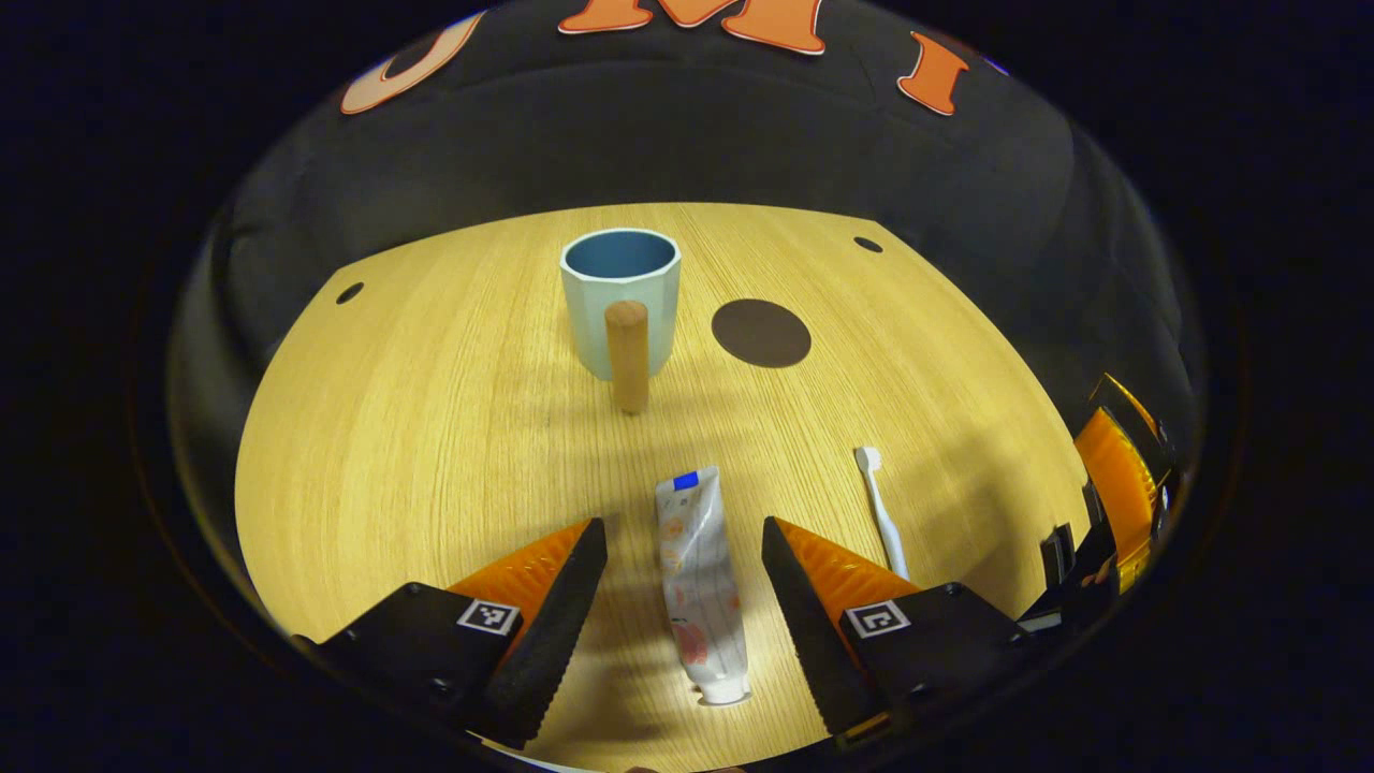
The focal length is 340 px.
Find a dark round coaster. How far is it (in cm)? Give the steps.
Location: (760, 331)
Edge pixels: (713, 317), (809, 349)
Apparent span = √((809 − 713)² + (349 − 317)²) = 101 px
True span ≈ 8.9 cm
Depth = focal length × true span ÷ apparent span = 340 × 8.9 ÷ 101 = 30.0 cm
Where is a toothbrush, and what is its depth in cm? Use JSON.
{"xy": [871, 460], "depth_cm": 20.8}
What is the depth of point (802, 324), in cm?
29.8
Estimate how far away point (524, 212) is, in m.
0.46
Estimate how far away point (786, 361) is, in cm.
26.7
